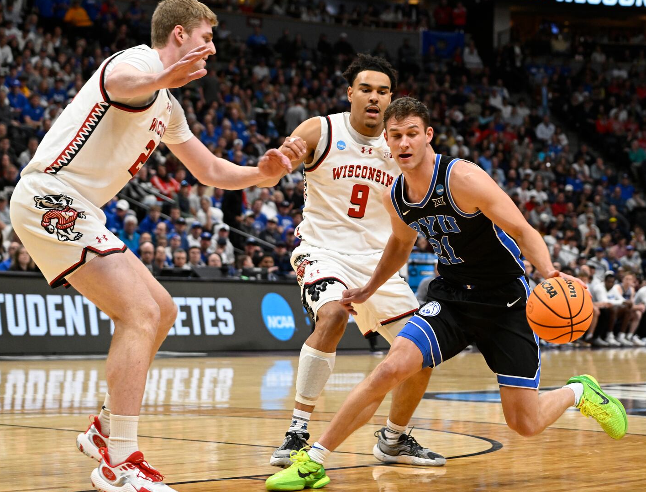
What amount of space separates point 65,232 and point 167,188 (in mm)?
14263

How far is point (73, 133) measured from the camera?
15.6 feet

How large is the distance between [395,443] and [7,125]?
14.4 meters

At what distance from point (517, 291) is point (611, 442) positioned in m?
1.73

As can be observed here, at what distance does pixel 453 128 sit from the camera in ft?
94.0

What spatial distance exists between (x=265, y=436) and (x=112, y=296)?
2363 millimetres

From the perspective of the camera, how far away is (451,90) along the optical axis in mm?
31233

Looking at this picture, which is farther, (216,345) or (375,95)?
(216,345)

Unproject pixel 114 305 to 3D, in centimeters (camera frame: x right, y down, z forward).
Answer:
(-101, 29, 461)

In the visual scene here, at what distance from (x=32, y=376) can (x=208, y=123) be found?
11.4m

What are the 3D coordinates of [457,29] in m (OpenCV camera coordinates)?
(4.97, -8.02, 35.09)

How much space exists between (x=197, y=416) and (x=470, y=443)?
240cm

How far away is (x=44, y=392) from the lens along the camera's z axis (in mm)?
9263

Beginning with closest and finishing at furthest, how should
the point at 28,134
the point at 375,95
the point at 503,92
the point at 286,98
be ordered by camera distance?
the point at 375,95 → the point at 28,134 → the point at 286,98 → the point at 503,92

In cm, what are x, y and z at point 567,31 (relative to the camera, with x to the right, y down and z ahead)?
(1008, -884, 3892)

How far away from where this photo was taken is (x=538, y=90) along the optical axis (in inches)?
1319

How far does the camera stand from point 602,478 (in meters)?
5.04

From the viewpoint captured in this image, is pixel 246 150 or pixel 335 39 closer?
pixel 246 150

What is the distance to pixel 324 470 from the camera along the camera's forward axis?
16.2 ft

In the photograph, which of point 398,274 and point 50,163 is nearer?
point 50,163

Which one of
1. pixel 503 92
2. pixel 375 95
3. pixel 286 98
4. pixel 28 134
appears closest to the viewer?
pixel 375 95

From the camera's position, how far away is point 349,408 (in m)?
4.88

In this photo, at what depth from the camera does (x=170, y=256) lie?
1623 cm
